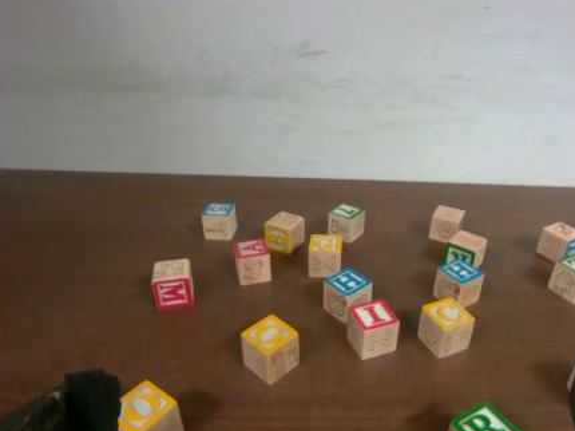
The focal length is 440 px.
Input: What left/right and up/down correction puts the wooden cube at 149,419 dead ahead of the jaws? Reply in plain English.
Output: Lining the jaws up with the wooden cube at 149,419 requires a translation of 10.3 centimeters left and 12.9 centimeters down.
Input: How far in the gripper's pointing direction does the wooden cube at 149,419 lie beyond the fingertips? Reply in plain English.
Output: Depth-wise, along the approach, the wooden cube at 149,419 lies in front of the fingers by 10.4 centimeters.
